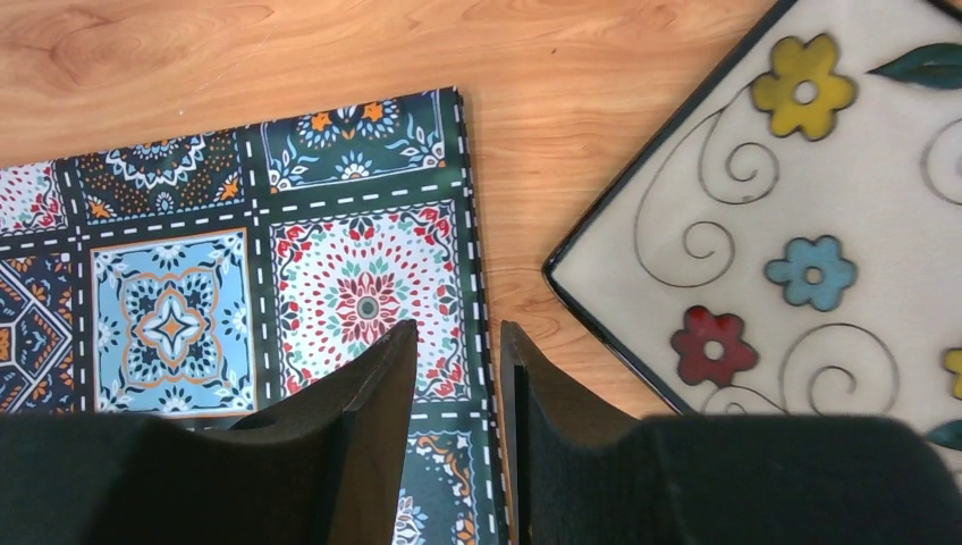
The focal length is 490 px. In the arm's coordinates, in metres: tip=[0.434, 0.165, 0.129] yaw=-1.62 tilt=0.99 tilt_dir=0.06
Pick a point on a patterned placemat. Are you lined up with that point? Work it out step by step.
Patterned placemat: pixel (218, 256)
Spot straight below the gripper: (496, 331)
Offset right in the picture ≈ -0.157 m
Offset up in the picture ≈ 0.041 m
Picture right, in the arm's axes = (cos(yaw), sin(yaw)) = (cos(-1.62), sin(-1.62)) = (-0.049, -0.999)
Picture up, in the arm's axes = (-sin(yaw), cos(yaw)) = (0.999, -0.049)
Move = offset right · picture right + offset up · picture up = -0.157 · (-0.049, -0.999) + 0.041 · (0.999, -0.049) = (0.049, 0.155) m
Goal = tip + move = (0.434, 0.165) + (0.049, 0.155) = (0.483, 0.320) m
Distance to move = √(0.049² + 0.155²) = 0.163 m
Lined up (within 0.02 m)? 0.163 ≥ 0.02, so no
